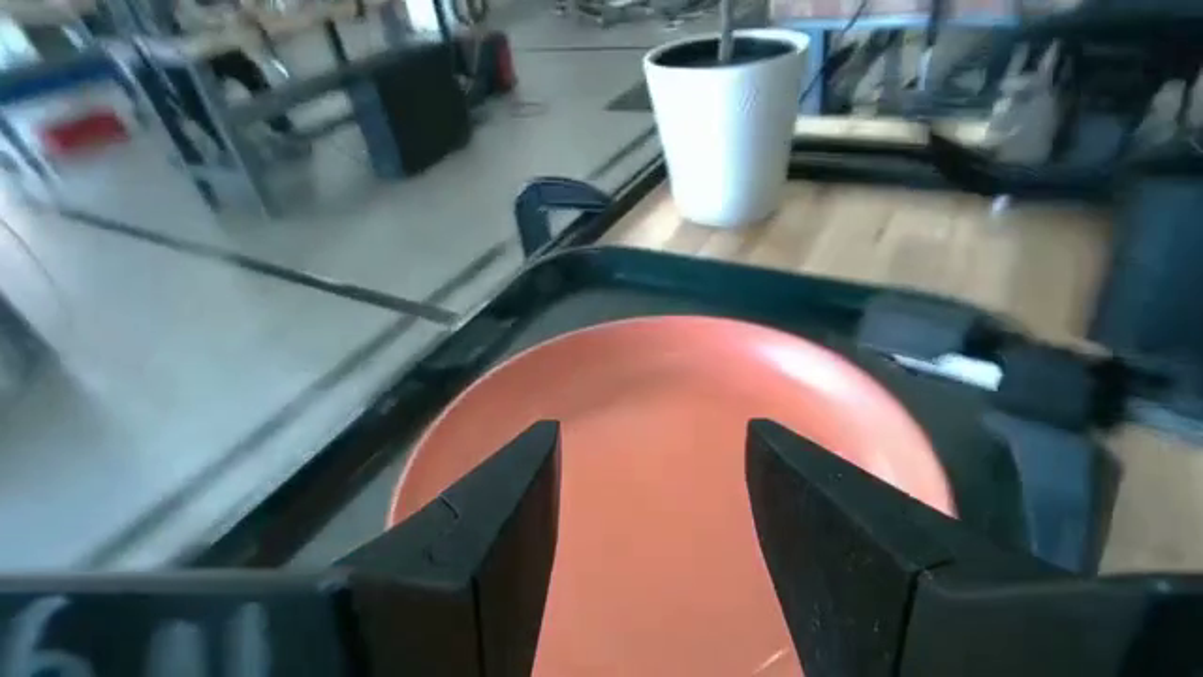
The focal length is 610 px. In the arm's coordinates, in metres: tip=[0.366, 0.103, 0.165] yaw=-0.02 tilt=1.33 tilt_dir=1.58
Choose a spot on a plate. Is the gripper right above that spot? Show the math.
Plate: pixel (656, 442)
Where the gripper would land: below the image
Error right in the image ~ -0.001 m
Error up in the image ~ 0.174 m
Image right, in the arm's axes = (cos(yaw), sin(yaw)) = (cos(-0.02), sin(-0.02)) = (1.000, -0.020)
Image up, in the arm's axes = (-sin(yaw), cos(yaw)) = (0.020, 1.000)
Move = error right * image right + error up * image up = -0.001 * (1.000, -0.020) + 0.174 * (0.020, 1.000) = (0.002, 0.174) m
Target = tip + move = (0.366, 0.103) + (0.002, 0.174) = (0.368, 0.277) m
Distance to move = sqrt(0.002**2 + 0.174**2) = 0.174 m
Lined up (within 0.02 m)? 0.174 >= 0.02, so no
